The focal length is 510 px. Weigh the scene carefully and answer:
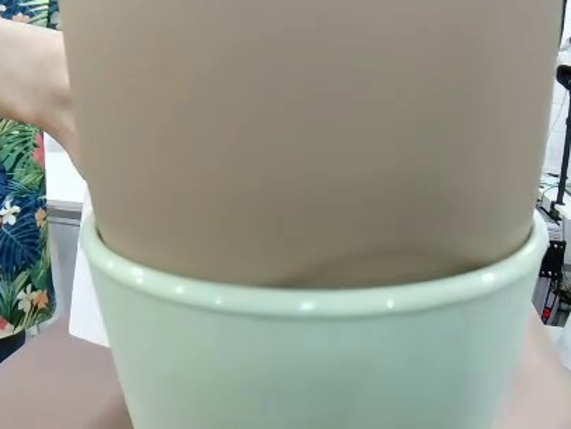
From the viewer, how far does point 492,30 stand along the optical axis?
0.053 meters

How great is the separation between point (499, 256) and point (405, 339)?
0.061 ft

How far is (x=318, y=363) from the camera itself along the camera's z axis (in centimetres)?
6.0

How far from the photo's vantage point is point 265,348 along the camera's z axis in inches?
2.36

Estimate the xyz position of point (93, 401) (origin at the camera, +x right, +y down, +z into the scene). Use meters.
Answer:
(-0.173, 0.167, 0.416)

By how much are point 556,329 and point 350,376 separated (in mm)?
1020

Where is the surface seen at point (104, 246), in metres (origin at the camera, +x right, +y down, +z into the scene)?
(-0.025, 0.004, 0.069)

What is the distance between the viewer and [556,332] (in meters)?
0.886

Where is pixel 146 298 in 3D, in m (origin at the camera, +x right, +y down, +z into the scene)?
(-0.018, 0.011, 0.063)

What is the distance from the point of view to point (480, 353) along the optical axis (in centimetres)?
6.7

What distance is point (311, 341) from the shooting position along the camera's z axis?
0.059 meters

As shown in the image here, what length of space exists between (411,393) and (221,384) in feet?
0.084

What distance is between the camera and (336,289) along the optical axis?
2.37 inches

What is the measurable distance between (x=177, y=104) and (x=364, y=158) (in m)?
0.022

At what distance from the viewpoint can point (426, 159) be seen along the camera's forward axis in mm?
57

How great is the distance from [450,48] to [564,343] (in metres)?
0.915

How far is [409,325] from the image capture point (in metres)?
0.060
